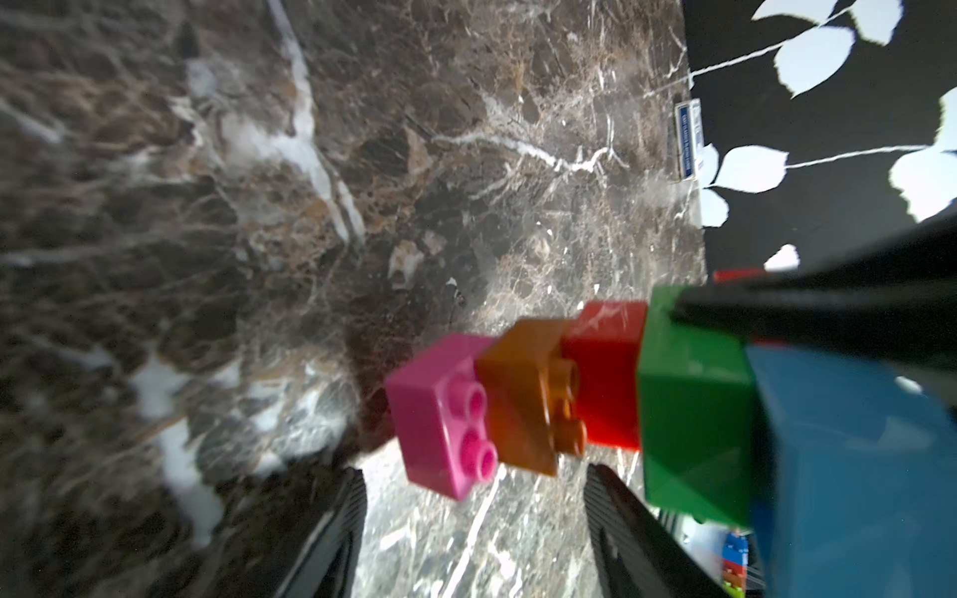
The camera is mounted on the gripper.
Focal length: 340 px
- vertical TCP jog to the green brick at (x=696, y=378) in wrist frame: 4.4 centimetres up
- the lego at (x=436, y=395) offset from fingertips: 0.8 centimetres left, 3.0 centimetres up, 0.1 centimetres back
- lateral correction for the green brick at (x=696, y=378): Right
- depth to the green brick at (x=696, y=378): 6.6 centimetres
